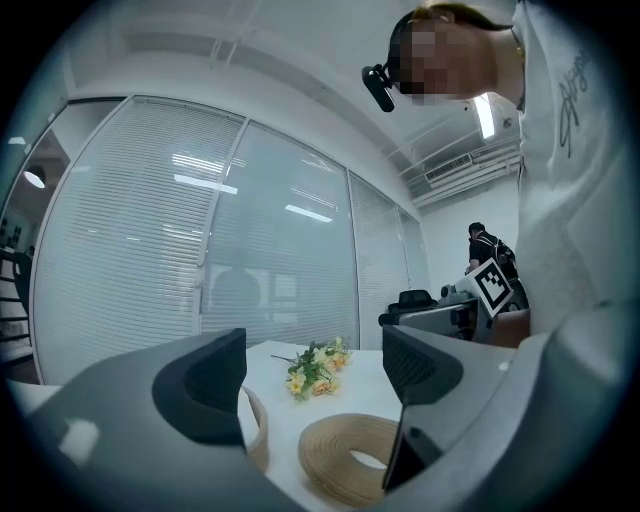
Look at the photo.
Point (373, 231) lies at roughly 154.3 centimeters from the camera.
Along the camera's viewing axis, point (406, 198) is 256.5 centimeters out.
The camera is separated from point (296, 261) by 93.4 centimeters.
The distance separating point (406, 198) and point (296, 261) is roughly 268.3 centimeters.
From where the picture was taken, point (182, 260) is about 56.5 centimeters away.
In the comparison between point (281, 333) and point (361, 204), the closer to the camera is point (281, 333).
